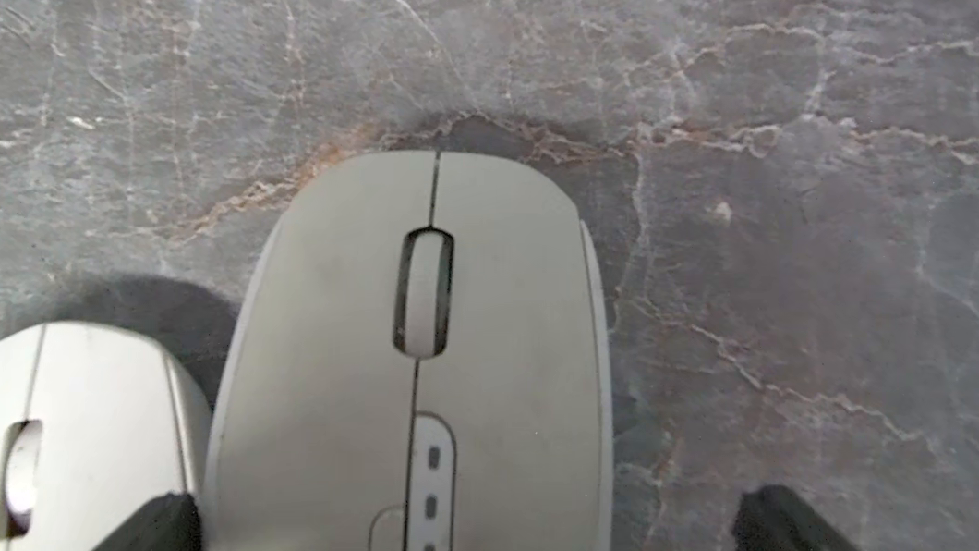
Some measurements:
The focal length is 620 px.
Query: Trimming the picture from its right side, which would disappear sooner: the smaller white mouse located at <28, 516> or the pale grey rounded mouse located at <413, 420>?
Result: the pale grey rounded mouse
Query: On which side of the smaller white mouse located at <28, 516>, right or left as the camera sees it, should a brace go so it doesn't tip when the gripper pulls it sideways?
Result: right
